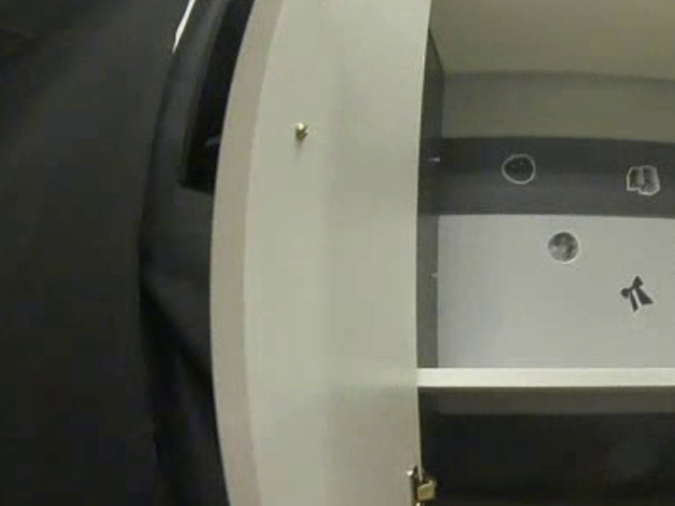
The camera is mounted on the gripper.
What is the distance between the camera and pixel (479,157)? [millimeters] Reply in plain English.
About 662 mm.
Has pixel (476,38) got more than 400 mm of space between it and the camera? Answer yes or no.
yes
Depth of pixel (254,380) from the viewer? [millimeters] Reply in plain English.
Roughly 185 mm.
Estimate how far from the lens pixel (369,258) is. [millimeters] Reply in plain English.
About 316 mm.
What's the camera-distance offset of pixel (445,278) beyond pixel (568,430)? [millimeters] Reply in plain English.
My estimate is 100 mm.
What is the distance between pixel (479,157) and pixel (568,430), measured point to point? [millimeters] Reply in plain English.
My estimate is 398 mm.
Estimate the distance between the camera and pixel (261,80). [millimeters] Reply in plain English.
195 mm from the camera.
